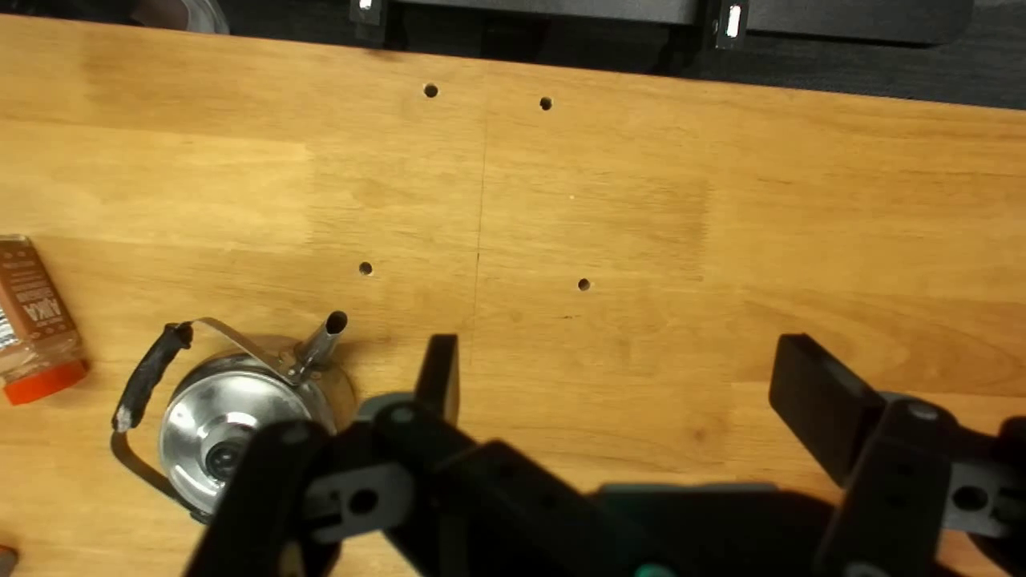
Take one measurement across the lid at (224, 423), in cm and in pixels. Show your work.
Physical span ≈ 8.5 cm
Endpoints: (168, 477), (274, 377)
Span in pixels = √((274 − 168)² + (477 − 377)²) = 146 px
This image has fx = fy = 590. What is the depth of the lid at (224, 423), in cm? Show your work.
Distance from the camera = focal length × physical span / span in pixels = 590 × 8.5 / 146 = 34.3 cm
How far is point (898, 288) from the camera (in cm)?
43.7
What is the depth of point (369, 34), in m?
0.364
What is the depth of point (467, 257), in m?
0.418
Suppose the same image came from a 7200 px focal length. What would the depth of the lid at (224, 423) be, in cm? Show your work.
Distance from the camera = focal length × physical span / span in pixels = 7200 × 8.5 / 146 = 419.2 cm
